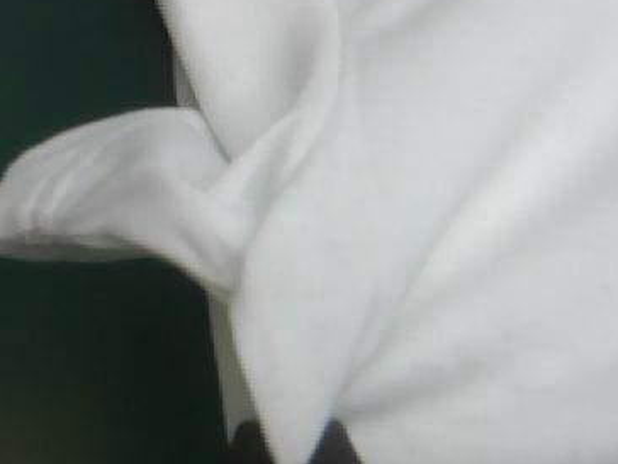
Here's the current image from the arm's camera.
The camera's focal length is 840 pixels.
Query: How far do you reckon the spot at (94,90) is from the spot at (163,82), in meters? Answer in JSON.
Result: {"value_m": 0.022}
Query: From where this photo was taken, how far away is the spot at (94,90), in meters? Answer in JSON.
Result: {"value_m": 0.258}
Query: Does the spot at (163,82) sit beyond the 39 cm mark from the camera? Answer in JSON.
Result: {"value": false}
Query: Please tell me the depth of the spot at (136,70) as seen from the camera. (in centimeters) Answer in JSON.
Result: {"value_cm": 25.8}
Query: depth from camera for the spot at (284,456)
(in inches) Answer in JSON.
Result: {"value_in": 4.1}
